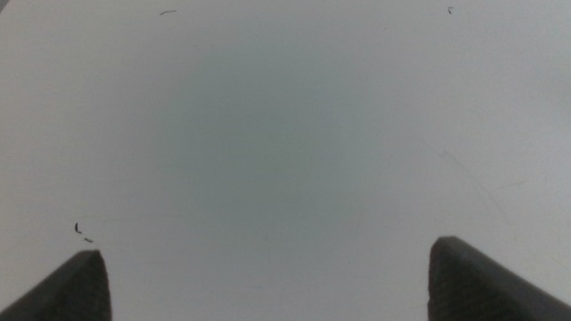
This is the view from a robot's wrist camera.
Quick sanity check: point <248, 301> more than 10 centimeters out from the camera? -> yes
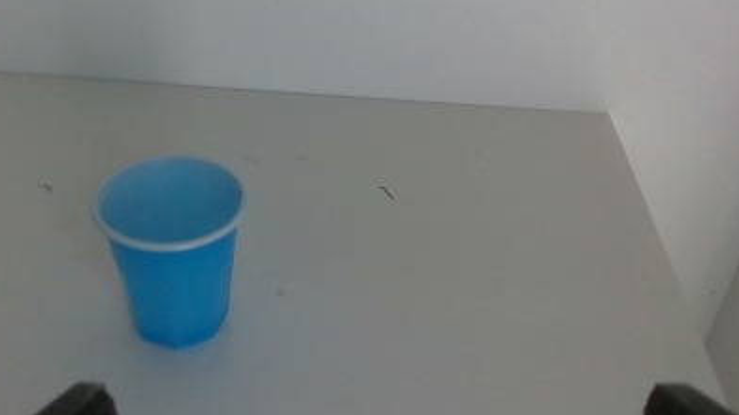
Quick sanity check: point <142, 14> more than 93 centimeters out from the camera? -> no
